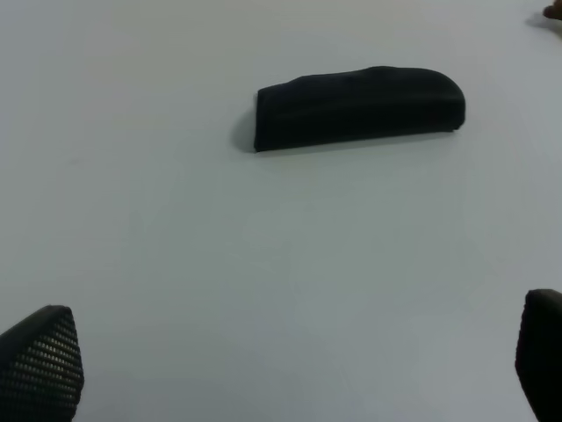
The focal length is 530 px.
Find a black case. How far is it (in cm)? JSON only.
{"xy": [355, 106], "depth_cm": 44.0}
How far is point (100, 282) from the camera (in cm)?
39.0
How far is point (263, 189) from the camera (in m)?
0.437
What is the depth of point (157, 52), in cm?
52.5
